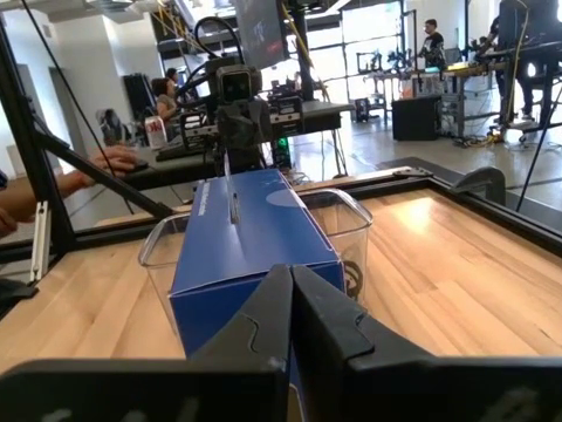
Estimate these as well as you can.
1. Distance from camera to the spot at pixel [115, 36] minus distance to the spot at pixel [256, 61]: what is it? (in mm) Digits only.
3442
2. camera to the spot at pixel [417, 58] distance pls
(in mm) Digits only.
4705
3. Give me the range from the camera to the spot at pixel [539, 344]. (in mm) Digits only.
336
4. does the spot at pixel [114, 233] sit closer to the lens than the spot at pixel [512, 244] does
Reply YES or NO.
NO
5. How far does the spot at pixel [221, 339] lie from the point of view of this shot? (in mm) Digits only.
64
